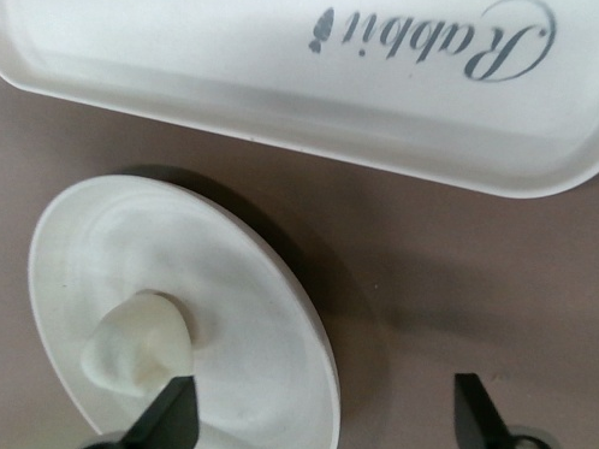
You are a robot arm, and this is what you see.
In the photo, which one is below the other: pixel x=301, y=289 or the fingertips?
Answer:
The fingertips appear below pixel x=301, y=289 in the photo.
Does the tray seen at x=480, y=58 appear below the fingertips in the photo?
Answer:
No.
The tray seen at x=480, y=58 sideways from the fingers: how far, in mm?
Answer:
53mm to the right or so.
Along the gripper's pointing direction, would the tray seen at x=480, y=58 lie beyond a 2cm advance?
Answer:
No.
